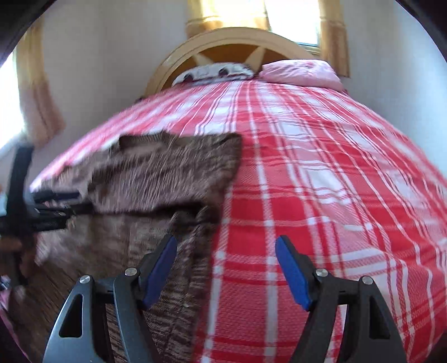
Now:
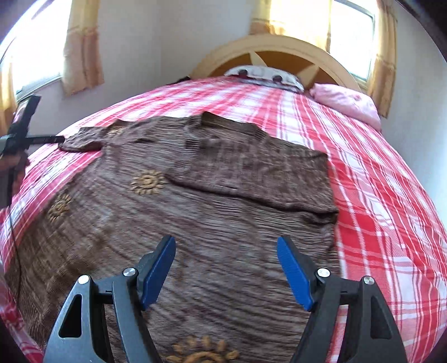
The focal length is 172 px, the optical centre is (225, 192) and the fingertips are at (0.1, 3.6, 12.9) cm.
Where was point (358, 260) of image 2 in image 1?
[257, 277]
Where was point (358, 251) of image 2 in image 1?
[259, 260]
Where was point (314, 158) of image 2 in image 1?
[223, 143]
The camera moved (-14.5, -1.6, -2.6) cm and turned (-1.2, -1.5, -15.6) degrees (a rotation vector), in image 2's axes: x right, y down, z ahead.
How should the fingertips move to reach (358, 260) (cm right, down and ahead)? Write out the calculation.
Same point in image 1: (257, 277)
Lens distortion: too large to triangulate
Depth ≈ 14.1 cm
Right of the camera ≈ 15.3 cm
Down from the camera ≈ 7.8 cm
From the fingertips = (right, down, depth) − fingertips = (15.3, 7.8, 14.1) − (0.1, 3.6, 12.9) = (15.2, 4.2, 1.2) cm
Between the fingers? no
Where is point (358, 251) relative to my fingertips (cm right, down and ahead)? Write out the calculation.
Same point in image 1: (259, 260)
Lens distortion: too large to triangulate
Depth ≈ 15.2 cm
Right of the camera ≈ 16.0 cm
Down from the camera ≈ 7.1 cm
From the fingertips = (right, down, depth) − fingertips = (16.0, 7.1, 15.2) − (0.1, 3.6, 12.9) = (15.9, 3.5, 2.3) cm
Between the fingers? no
